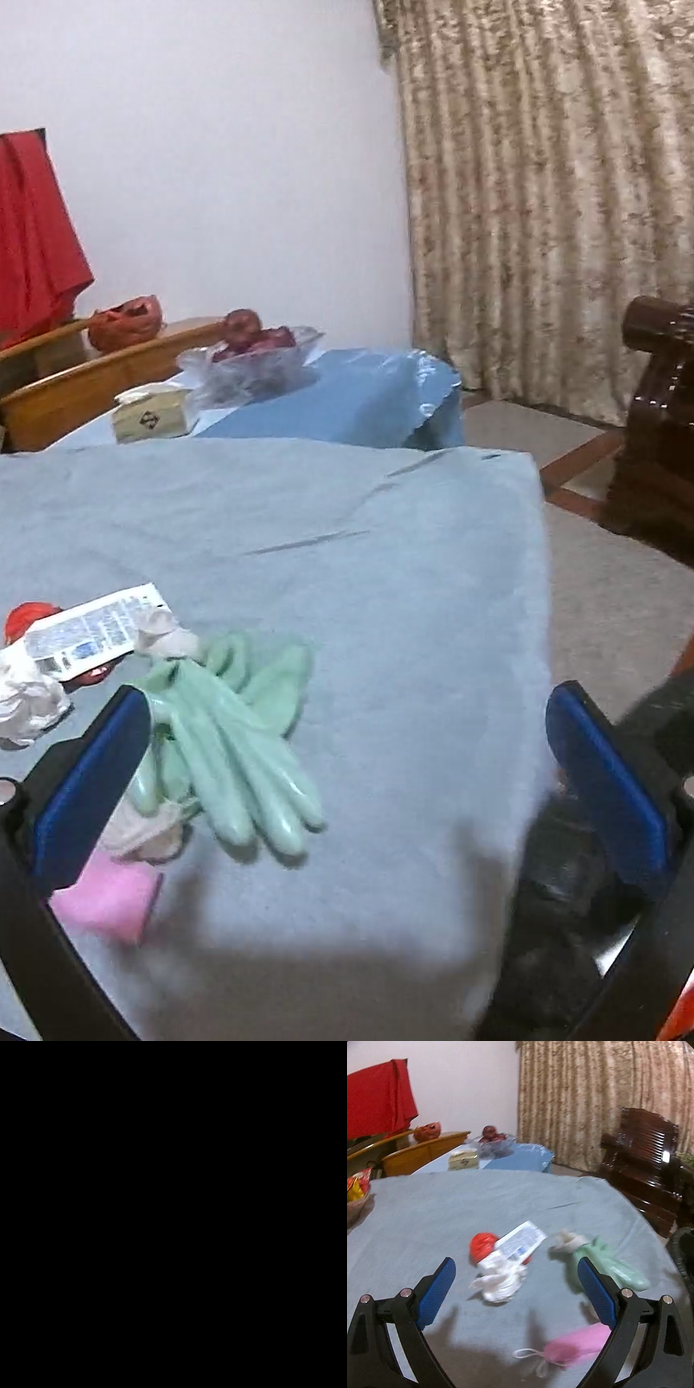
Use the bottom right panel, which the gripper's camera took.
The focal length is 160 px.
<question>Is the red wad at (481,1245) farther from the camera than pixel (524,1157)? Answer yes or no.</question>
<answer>No.</answer>
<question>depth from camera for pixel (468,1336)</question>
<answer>0.147 metres.</answer>
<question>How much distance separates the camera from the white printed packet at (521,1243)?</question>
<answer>0.251 metres.</answer>
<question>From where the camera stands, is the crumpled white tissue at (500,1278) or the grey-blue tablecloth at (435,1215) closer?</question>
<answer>The crumpled white tissue.</answer>
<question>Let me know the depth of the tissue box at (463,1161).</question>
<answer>0.569 metres.</answer>
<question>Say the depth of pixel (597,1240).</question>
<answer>0.270 metres.</answer>
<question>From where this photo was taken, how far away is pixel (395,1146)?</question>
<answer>0.908 metres.</answer>
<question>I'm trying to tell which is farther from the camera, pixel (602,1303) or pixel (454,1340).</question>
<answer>Pixel (454,1340).</answer>
